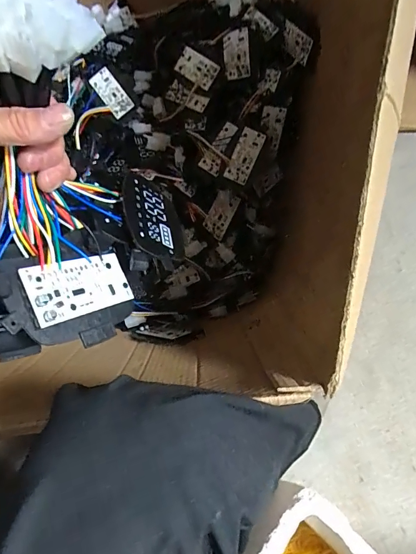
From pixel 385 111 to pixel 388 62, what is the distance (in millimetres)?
31

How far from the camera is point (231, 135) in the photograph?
23.05 inches

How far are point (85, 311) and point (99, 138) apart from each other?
0.457 m

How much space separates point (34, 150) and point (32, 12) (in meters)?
0.075

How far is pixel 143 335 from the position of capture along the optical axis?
0.550 m

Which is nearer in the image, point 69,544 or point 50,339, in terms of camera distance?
point 69,544

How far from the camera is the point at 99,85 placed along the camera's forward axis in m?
0.623

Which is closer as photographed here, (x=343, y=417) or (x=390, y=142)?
(x=390, y=142)

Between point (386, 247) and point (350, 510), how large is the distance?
49.5 cm

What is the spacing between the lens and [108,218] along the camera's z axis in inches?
11.71

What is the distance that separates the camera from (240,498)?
19.5 cm

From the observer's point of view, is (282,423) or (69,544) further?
(282,423)

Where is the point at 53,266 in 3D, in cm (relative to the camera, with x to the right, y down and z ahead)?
(-10.1, -0.7, 24.9)

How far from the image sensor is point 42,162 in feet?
0.842

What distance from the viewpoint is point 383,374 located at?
0.708 metres

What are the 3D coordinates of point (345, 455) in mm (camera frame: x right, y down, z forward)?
(232, 302, 644)

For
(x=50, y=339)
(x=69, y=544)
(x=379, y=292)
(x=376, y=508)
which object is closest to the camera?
(x=69, y=544)

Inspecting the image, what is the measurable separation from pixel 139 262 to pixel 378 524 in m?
0.602

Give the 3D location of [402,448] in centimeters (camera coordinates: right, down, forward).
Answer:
(33.2, 29.4, 65.1)

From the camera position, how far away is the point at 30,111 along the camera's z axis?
231mm

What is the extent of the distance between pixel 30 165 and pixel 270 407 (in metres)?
0.243

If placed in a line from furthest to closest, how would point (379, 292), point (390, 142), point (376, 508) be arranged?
point (379, 292) > point (376, 508) > point (390, 142)

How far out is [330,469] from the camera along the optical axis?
0.641 meters
